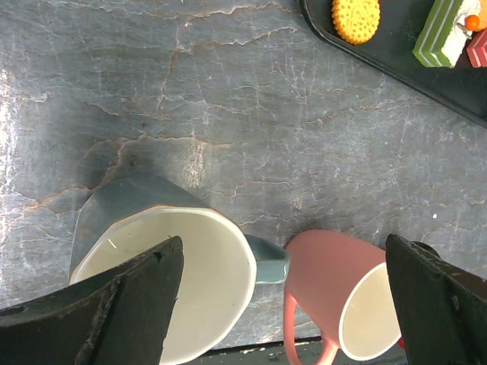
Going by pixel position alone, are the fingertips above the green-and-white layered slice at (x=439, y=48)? no
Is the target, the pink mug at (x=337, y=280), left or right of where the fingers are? right
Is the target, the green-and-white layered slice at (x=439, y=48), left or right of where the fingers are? right
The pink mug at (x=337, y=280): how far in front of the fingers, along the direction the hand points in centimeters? about 3.8 centimeters
